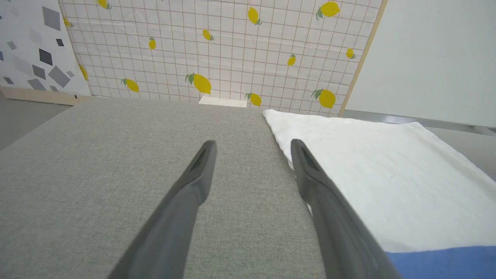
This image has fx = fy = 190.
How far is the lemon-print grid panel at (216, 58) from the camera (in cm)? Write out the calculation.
Real span ≈ 128.5 cm
Edge pixels: (76, 58), (362, 58)
Span in the image = 362 - 76 = 286 px
Distance = focal length · real span / span in the image = 190 · 128.5 / 286 = 85.4 cm
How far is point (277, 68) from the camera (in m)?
0.830
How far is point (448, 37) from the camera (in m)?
0.870
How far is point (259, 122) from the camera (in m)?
0.349
